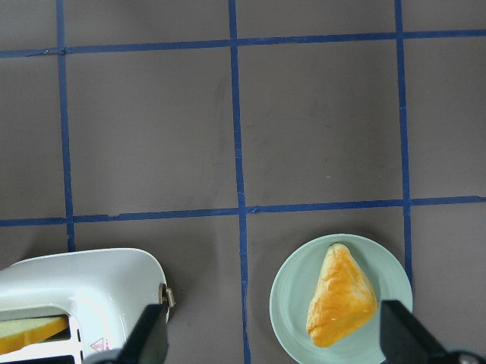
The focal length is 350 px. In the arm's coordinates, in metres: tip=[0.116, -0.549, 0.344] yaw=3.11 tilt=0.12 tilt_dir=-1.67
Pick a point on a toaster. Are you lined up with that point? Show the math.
Toaster: at (83, 280)
Where the gripper would land: (252, 229)
Error right in the image ≈ -0.176 m
Error up in the image ≈ -0.033 m
Image right, in the arm's axes = (cos(yaw), sin(yaw)) = (cos(3.11), sin(3.11)) = (-1.000, 0.032)
Image up, in the arm's axes = (-sin(yaw), cos(yaw)) = (-0.032, -1.000)
Move = error right × image right + error up × image up = -0.176 × (-1.000, 0.032) + (-0.033) × (-0.032, -1.000) = (0.177, 0.027) m
Goal = tip + move = (0.116, -0.549) + (0.177, 0.027) = (0.293, -0.522) m
Length of the move = √(0.177² + 0.027²) = 0.179 m
Lined up (within 0.02 m)? 0.179 ≥ 0.02, so no
